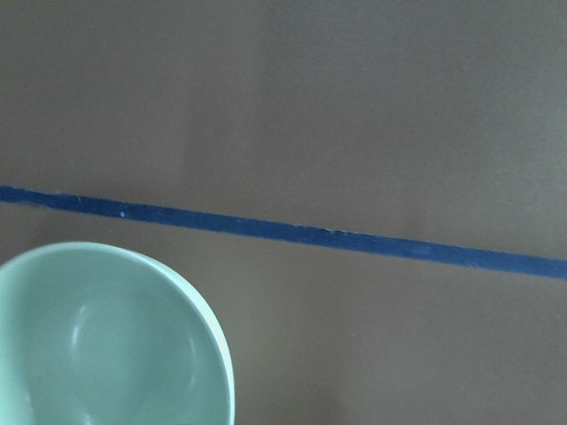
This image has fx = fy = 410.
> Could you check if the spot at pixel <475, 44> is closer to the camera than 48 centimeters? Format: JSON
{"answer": true}
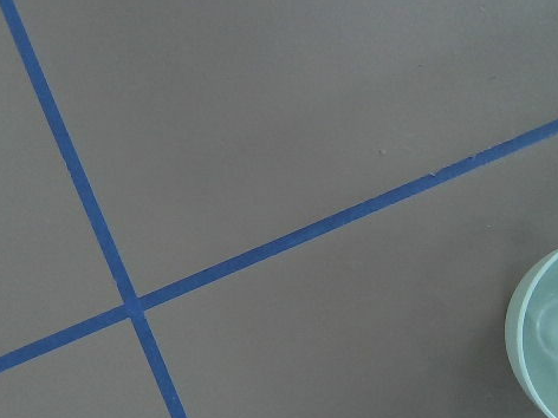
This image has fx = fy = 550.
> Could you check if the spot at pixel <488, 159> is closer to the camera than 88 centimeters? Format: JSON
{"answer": true}
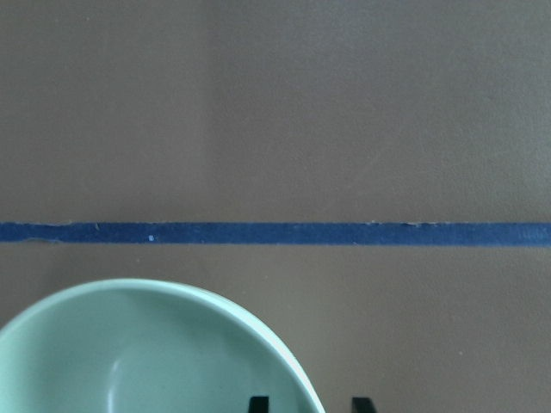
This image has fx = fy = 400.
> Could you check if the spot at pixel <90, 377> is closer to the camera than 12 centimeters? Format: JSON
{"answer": false}
